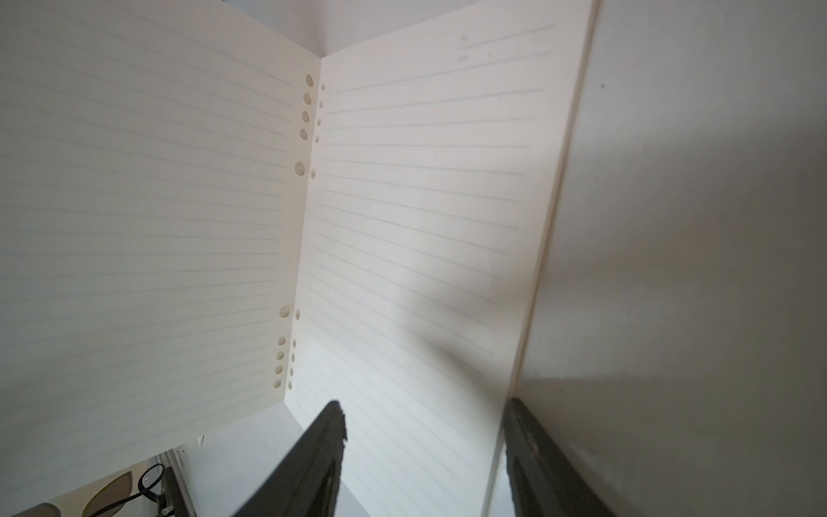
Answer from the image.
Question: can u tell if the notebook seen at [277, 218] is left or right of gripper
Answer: Left.

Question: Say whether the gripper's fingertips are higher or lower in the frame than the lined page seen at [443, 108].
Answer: Lower.

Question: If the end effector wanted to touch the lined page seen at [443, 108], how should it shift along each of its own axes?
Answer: Right 10 mm, up 85 mm, forward 58 mm.

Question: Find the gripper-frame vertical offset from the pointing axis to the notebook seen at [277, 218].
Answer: Up 32 mm.

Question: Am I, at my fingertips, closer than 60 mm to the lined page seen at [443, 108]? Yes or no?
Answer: No.

